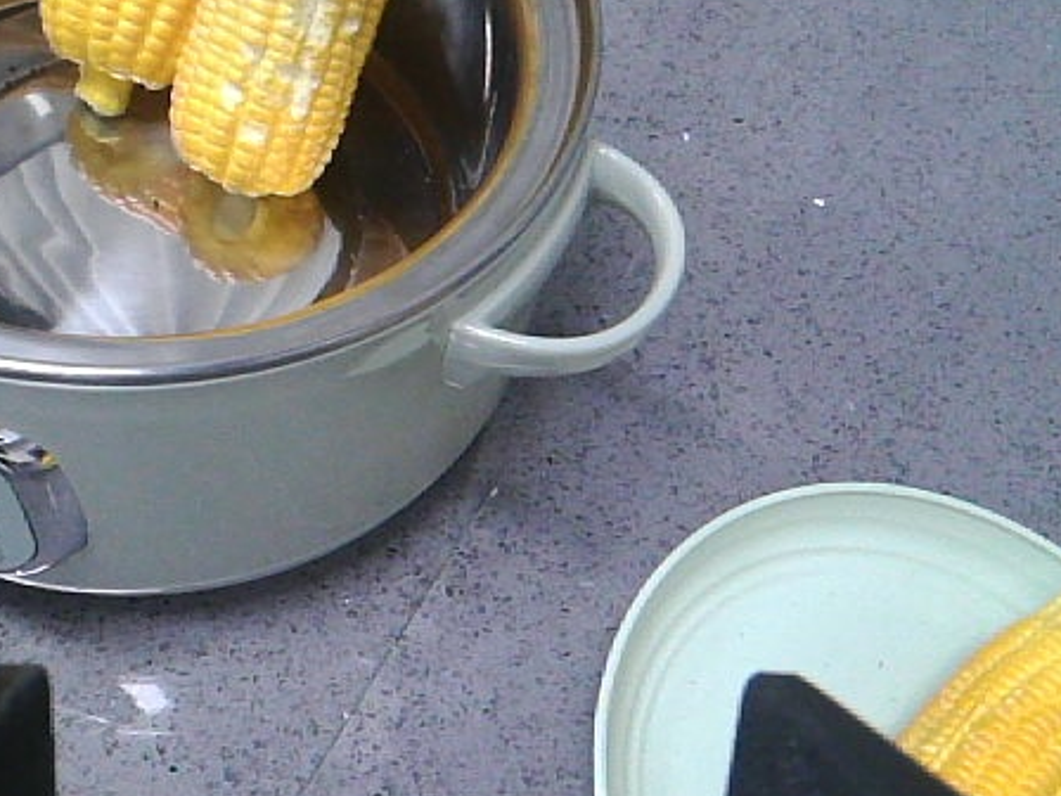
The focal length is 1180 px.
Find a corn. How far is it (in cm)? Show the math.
Position in the image: (290, 8)
Opposite edges: (192, 22), (359, 74)
Span in the image = √((359 - 192)² + (74 - 22)²) = 175 px
Real span ≈ 4.7 cm
Depth = focal length × real span / span in the image = 1180 × 4.7 / 175 = 31.7 cm
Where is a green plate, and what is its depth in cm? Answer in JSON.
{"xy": [863, 588], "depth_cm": 37.9}
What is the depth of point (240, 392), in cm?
24.7
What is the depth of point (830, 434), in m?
0.419
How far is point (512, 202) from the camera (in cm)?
27.4
